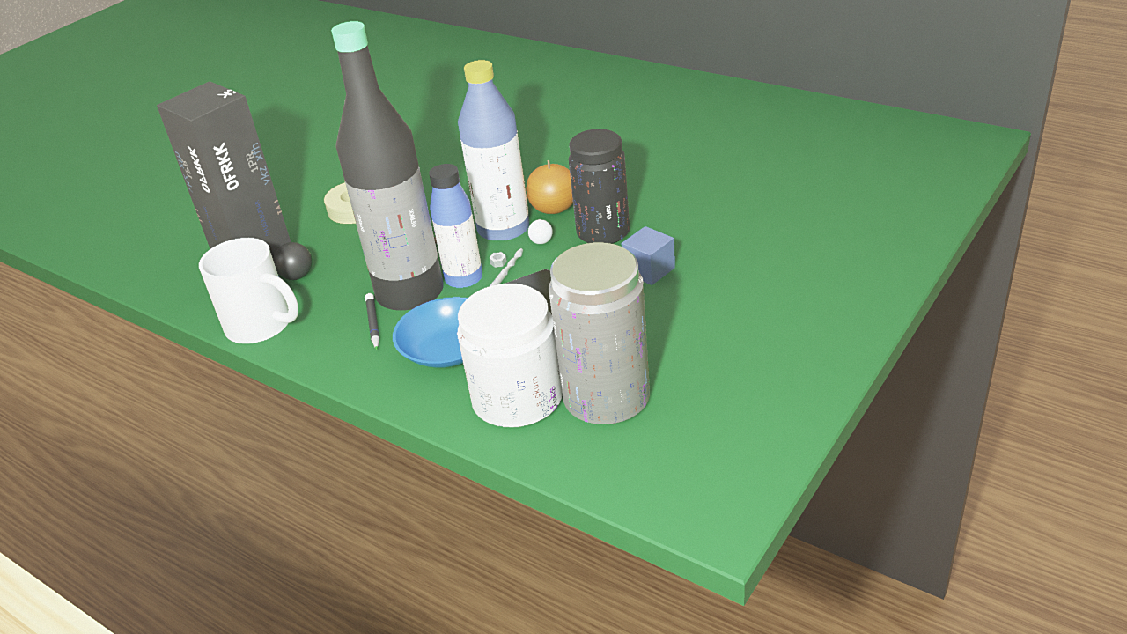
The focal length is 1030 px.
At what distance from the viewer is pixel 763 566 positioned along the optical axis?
81.8 cm

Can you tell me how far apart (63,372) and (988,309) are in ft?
7.205

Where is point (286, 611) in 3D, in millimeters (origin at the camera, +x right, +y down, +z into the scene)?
(-524, 558, 1952)

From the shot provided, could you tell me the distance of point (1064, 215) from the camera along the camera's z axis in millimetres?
2719

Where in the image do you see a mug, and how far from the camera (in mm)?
(248,292), 1051 mm

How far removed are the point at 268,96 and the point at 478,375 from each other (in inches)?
33.66

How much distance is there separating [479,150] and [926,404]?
34.44 inches

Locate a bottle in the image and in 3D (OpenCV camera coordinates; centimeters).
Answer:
[384, 183], at (-17.6, -13.1, 101.1)

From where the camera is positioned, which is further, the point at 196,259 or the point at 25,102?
the point at 25,102

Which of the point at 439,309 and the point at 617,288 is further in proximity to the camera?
the point at 439,309

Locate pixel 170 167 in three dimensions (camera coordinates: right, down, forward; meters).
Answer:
(-0.542, -0.206, 1.420)

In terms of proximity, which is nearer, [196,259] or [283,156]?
[196,259]

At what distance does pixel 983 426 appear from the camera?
2.151 meters

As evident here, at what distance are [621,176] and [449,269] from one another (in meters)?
0.212

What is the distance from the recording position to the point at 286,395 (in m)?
2.449

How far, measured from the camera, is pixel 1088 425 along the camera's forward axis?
6.969 feet

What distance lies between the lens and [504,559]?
1.998m

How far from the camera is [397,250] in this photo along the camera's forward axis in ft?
3.474

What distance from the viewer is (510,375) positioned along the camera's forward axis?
0.900 meters
